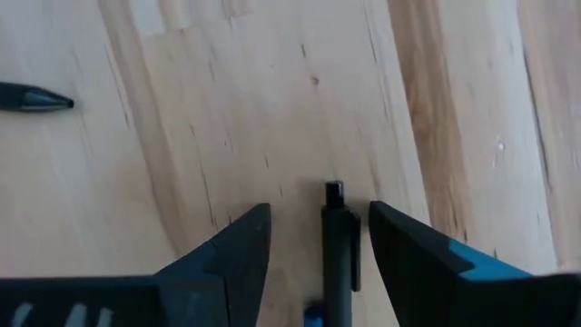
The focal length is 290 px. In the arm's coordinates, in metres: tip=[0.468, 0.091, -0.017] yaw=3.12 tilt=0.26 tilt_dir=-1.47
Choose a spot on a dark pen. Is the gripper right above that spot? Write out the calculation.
Dark pen: at (338, 245)
Spot straight below the gripper: (325, 214)
Error right in the image ≈ 0.003 m
Error up in the image ≈ -0.005 m
Image right, in the arm's axes = (cos(yaw), sin(yaw)) = (cos(3.12), sin(3.12)) = (-1.000, 0.022)
Image up, in the arm's axes = (-sin(yaw), cos(yaw)) = (-0.022, -1.000)
Move = error right × image right + error up × image up = 0.003 × (-1.000, 0.022) + (-0.005) × (-0.022, -1.000) = (-0.003, 0.005) m
New position = tip + move = (0.468, 0.091) + (-0.003, 0.005) = (0.465, 0.096) m
Distance to move = √((-0.003)² + 0.005²) = 0.006 m
Lined up (within 0.02 m)? 0.006 < 0.02, so yes
